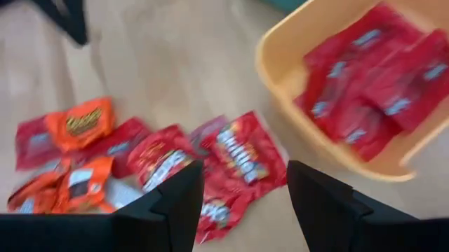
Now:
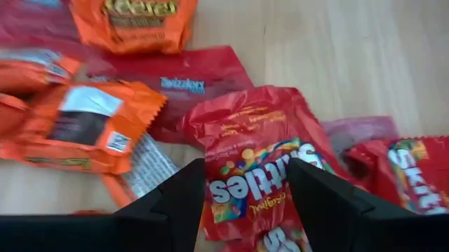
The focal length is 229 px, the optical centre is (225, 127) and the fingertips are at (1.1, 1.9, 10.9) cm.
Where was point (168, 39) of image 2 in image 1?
[103, 129]
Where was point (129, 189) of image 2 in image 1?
[111, 205]
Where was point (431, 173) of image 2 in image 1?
[241, 136]
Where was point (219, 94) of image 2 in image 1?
[136, 144]
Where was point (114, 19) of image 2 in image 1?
[74, 133]
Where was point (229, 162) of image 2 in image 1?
[146, 175]
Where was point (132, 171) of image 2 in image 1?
[107, 197]
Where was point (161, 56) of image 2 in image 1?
[104, 137]
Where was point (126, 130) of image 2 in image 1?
[98, 181]
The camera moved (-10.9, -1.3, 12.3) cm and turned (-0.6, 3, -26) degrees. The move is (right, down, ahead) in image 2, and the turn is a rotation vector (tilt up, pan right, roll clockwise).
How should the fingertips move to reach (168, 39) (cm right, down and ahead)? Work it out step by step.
Same point in image 1: (103, 129)
Lens distortion: small
Corrected for the turn = (103, 129) rotated by (0.6, -3, 26) degrees = (100, 69)
Shift in x = 100 - 168 = -68 px
Pixels from centre = 100 - 225 = -125 px
Depth = (focal length * move right - pixels from centre * move ahead) / shift = (229 * (-10.9) - (-125) * 12.3) / (-68) = (-2496.1 - (-1537.5)) / (-68) = -958.6 / (-68) = 14.1 cm
Right of the camera = (x - centre x) * depth / focal length = (168 - 225) * 14.1 / 229 = -3.5 cm
Down from the camera = (y - centre y) * depth / focal length = (39 - 127) * 14.1 / 229 = -5.4 cm
Offset = (right, down, depth) - fingertips = (-3.5, -5.4, 14.1) - (1.1, 1.9, 10.9) = (-4.6, -7.3, 3.2) cm
Between the fingers? no
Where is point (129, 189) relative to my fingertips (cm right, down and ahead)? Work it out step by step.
Same point in image 1: (111, 205)
Lens distortion: small
Corrected for the turn = (111, 205) rotated by (0.6, -3, 26) degrees = (73, 143)
Shift in x = 73 - 129 = -56 px
Pixels from centre = 73 - 225 = -152 px
Depth = (focal length * move right - pixels from centre * move ahead) / shift = (229 * (-10.9) - (-152) * 12.3) / (-56) = (-2496.1 - (-1869.6)) / (-56) = -626.5 / (-56) = 11.2 cm
Right of the camera = (x - centre x) * depth / focal length = (129 - 225) * 11.2 / 229 = -4.7 cm
Down from the camera = (y - centre y) * depth / focal length = (189 - 127) * 11.2 / 229 = 3.0 cm
Offset = (right, down, depth) - fingertips = (-4.7, 3.0, 11.2) - (1.1, 1.9, 10.9) = (-5.8, 1.1, 0.3) cm
Between the fingers? no
